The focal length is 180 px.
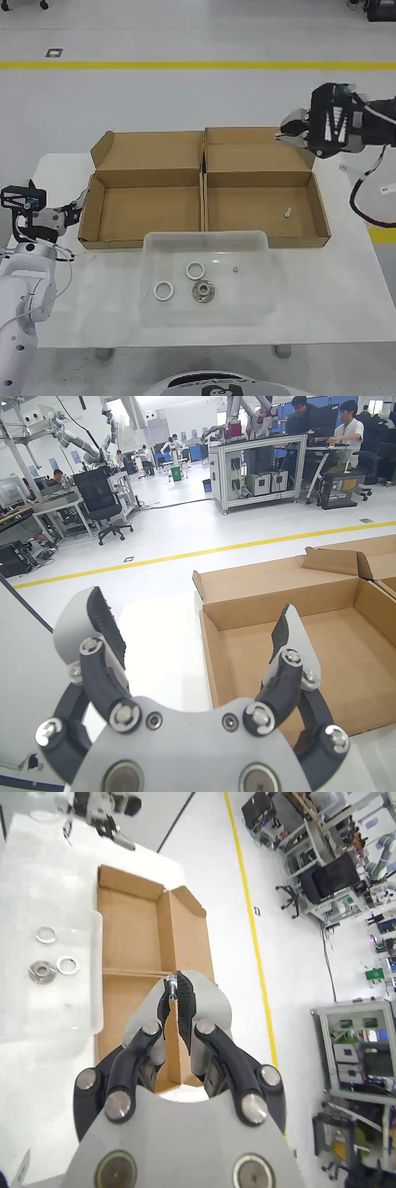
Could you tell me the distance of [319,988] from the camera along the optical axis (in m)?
3.175

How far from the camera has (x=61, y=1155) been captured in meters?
0.372

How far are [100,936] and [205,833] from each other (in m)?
2.562

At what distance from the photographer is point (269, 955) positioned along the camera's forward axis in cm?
241.6

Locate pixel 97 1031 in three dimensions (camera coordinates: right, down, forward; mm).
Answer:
(-223, 91, 384)

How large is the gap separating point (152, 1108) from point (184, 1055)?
0.509 m

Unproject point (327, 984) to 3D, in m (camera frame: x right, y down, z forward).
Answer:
(2.441, -0.090, 3.450)

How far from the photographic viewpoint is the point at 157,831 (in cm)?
86.8

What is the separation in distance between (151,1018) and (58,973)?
1.561 ft

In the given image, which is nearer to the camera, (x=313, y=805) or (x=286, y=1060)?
(x=286, y=1060)

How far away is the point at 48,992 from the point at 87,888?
0.329 meters

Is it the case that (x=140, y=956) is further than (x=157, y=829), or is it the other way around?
(x=157, y=829)

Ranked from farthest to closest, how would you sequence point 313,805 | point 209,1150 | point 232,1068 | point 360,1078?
point 313,805 → point 360,1078 → point 232,1068 → point 209,1150

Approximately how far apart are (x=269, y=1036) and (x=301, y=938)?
6.730 ft

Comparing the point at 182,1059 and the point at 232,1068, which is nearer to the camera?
the point at 232,1068

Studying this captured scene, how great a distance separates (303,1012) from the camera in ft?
8.732

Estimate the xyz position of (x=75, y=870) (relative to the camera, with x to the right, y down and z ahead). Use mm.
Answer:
(-373, -361, 498)

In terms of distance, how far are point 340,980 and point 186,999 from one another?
4.872 m

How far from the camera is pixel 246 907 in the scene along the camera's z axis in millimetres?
2331

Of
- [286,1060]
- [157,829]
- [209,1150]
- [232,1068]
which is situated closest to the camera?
[209,1150]

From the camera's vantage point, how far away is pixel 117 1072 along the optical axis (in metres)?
0.067

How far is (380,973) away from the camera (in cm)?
487.7

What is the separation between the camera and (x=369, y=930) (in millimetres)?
5237
